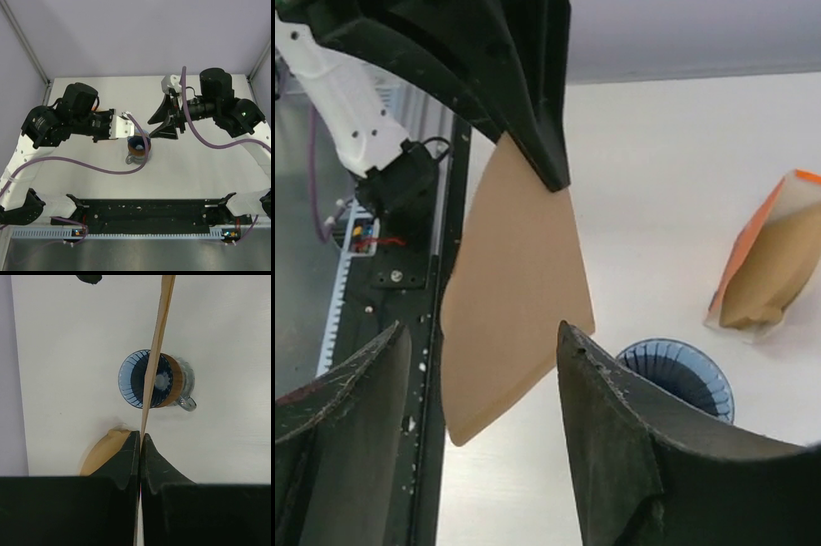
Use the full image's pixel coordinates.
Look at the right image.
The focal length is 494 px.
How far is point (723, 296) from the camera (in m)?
0.546
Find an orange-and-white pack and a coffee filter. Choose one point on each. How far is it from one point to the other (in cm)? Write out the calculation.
Orange-and-white pack: pixel (778, 259), depth ≈ 49.8 cm
Coffee filter: pixel (515, 290), depth ≈ 19.2 cm
Gap across the image ≈ 28.2 cm
Depth gap = 49.8 - 19.2 = 30.6 cm
Total distance = sqrt(gap across the image^2 + depth gap^2) = sqrt(28.2^2 + 30.6^2) = 41.6 cm
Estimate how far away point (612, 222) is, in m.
0.621
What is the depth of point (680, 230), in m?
0.605
